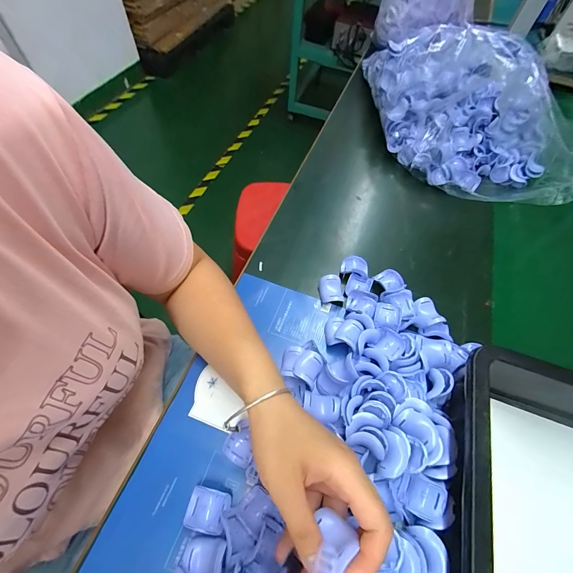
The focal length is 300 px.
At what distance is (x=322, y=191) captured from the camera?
50.9 cm

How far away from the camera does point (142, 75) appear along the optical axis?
6.836 ft

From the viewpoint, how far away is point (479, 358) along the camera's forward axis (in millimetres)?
283

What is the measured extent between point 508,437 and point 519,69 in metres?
0.59

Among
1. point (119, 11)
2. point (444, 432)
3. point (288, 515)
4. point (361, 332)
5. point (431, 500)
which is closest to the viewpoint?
point (288, 515)

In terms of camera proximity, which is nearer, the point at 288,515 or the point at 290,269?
the point at 288,515

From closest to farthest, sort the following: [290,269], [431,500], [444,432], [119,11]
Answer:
[431,500] < [444,432] < [290,269] < [119,11]

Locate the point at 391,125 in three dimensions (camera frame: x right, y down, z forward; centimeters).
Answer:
(19.3, -29.6, 55.1)

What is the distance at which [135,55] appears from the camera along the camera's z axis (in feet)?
6.37

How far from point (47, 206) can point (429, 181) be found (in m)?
0.54

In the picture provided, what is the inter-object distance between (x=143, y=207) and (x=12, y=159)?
9.7 cm

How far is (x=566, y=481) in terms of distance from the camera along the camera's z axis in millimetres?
295

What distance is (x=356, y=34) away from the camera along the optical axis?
1.40 metres

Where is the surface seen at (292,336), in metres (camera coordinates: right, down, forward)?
(0.008, 0.061, 0.368)

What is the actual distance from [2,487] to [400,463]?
0.975 ft

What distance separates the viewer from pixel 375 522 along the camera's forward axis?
7.29 inches

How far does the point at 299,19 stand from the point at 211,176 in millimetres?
939

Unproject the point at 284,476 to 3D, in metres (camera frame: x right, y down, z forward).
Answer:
(-0.001, 0.130, 0.204)

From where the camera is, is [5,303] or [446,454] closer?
[5,303]

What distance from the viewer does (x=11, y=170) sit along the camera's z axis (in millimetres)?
160

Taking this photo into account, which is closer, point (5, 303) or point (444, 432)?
point (5, 303)

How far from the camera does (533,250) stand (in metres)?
0.81

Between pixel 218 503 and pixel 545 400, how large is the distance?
0.35 meters
